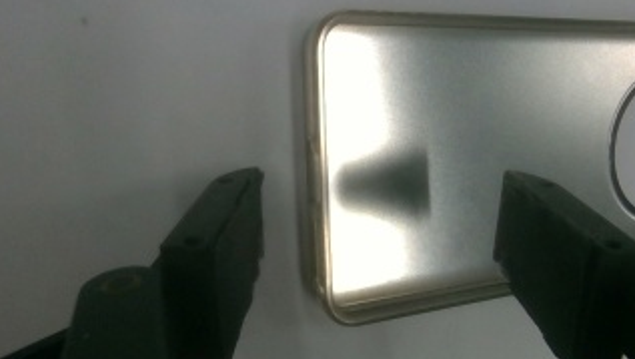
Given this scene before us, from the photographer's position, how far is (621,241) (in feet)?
0.21

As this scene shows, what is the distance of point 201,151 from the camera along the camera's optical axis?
105 mm

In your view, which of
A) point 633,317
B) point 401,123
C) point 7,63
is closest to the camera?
point 633,317

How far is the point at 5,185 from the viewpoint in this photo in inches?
3.74

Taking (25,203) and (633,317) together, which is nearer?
(633,317)

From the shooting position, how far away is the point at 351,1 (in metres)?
0.11

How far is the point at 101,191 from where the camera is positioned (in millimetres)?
100

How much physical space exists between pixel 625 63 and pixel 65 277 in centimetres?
17.3

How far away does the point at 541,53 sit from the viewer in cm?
12.8

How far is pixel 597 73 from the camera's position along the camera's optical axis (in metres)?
0.13

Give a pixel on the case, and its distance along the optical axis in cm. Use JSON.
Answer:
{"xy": [517, 119], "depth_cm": 12.9}

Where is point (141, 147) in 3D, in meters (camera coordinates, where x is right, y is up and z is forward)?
(-0.040, 0.007, 0.101)

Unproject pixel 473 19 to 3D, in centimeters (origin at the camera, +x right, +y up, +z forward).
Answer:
(4.4, 4.5, 11.9)

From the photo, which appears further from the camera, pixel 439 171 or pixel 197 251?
pixel 439 171

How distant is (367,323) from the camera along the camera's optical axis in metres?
0.12

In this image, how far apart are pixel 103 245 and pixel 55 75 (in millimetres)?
39

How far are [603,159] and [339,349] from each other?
10.7 cm

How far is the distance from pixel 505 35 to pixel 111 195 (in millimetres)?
114
